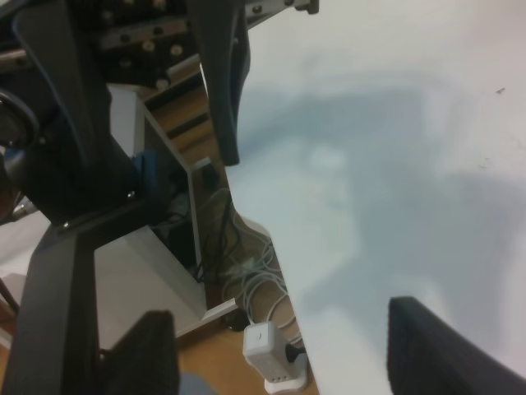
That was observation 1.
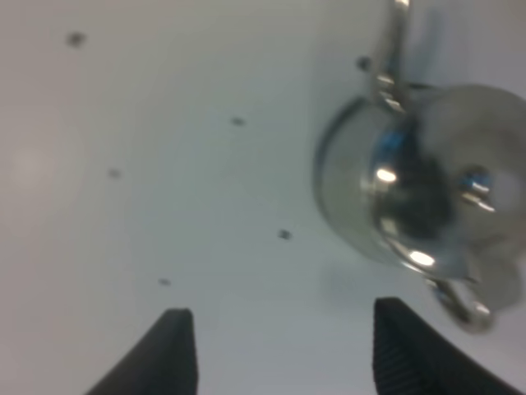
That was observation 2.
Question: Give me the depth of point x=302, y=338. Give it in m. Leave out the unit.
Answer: 0.297

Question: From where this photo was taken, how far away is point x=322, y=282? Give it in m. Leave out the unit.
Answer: 0.294

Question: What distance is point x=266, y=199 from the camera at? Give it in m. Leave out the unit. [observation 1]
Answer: 0.434

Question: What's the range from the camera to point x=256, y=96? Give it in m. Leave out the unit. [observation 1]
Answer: 0.555

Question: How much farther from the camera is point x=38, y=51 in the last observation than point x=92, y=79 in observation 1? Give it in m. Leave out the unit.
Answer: 0.046

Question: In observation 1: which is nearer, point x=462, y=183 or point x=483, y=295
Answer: point x=483, y=295

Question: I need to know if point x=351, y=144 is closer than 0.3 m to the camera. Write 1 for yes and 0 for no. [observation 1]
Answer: 0

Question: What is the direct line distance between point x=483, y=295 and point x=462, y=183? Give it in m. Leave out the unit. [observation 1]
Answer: 0.091

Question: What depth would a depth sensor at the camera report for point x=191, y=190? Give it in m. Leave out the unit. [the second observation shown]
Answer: 0.282

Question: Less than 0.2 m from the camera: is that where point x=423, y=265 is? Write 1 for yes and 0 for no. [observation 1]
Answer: 0

